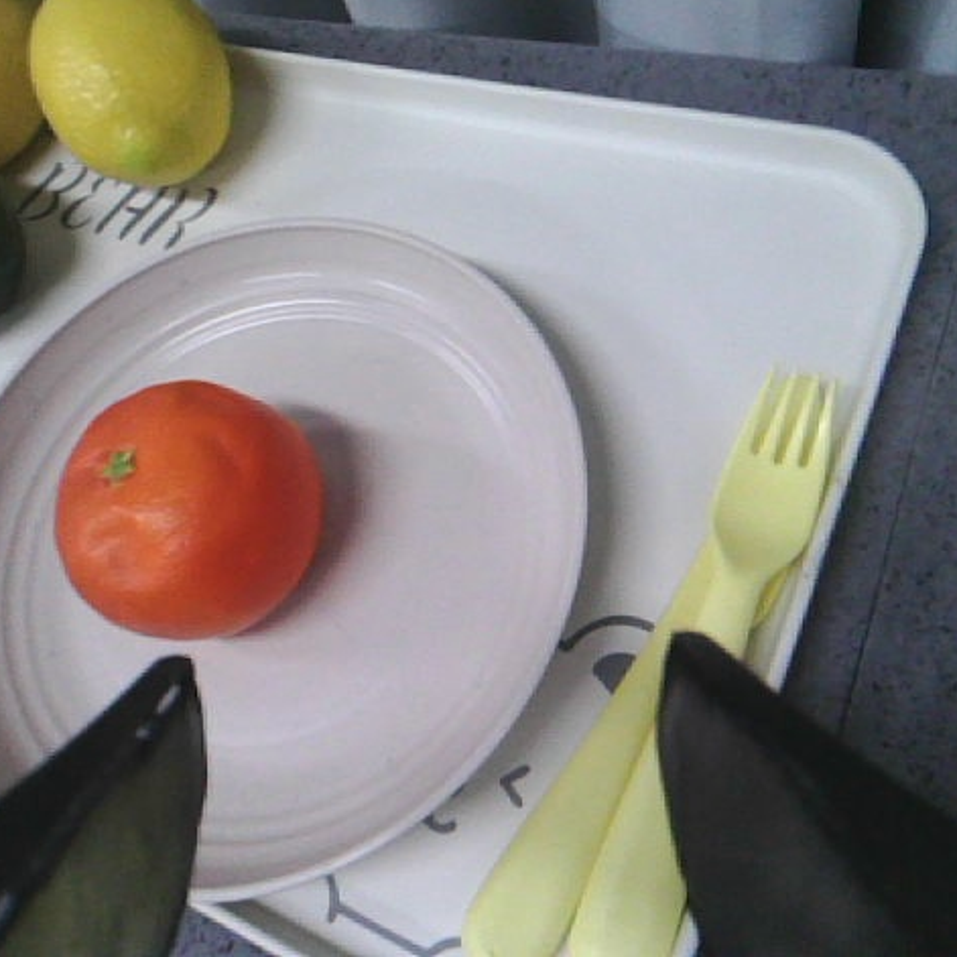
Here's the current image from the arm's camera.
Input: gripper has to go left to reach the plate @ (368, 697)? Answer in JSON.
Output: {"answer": true}
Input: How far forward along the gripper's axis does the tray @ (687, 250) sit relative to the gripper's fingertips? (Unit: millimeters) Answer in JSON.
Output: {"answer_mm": 190}
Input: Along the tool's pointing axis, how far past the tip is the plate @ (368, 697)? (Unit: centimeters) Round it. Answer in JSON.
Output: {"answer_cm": 12}
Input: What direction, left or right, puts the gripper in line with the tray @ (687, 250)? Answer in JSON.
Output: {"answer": "right"}
